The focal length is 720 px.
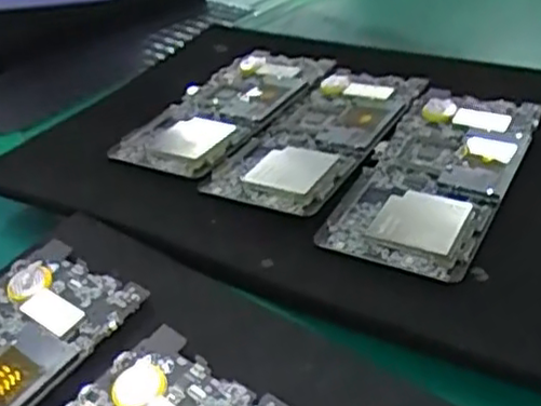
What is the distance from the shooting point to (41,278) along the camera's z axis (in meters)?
0.318

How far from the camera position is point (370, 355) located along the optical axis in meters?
0.298

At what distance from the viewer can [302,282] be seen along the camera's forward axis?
0.327m

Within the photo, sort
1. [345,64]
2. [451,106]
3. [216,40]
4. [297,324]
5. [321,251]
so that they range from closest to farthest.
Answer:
[297,324] < [321,251] < [451,106] < [345,64] < [216,40]

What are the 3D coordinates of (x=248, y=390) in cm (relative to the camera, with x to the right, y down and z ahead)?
(-0.8, 6.6, 25.7)

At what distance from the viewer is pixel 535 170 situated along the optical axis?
0.363 meters

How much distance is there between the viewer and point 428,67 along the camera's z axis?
428 millimetres

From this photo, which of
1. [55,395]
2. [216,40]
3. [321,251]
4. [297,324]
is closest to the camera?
[55,395]

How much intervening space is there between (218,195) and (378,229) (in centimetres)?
8.7

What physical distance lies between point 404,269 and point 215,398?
0.107 metres

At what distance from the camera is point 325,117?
415mm

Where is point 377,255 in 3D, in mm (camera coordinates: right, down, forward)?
(48, 24, 328)

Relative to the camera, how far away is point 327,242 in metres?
0.337

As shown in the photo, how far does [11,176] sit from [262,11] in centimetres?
23.9

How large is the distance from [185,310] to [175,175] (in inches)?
4.58

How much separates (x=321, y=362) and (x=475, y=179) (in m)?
0.130

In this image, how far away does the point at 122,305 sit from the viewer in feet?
0.995

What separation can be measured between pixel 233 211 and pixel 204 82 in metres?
0.116

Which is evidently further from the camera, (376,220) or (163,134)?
(163,134)

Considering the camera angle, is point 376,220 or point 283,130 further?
point 283,130

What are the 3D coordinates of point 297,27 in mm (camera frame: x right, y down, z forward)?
(20, -129, 534)

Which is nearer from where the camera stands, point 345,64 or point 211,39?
point 345,64

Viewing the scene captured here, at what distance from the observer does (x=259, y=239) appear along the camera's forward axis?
0.344m
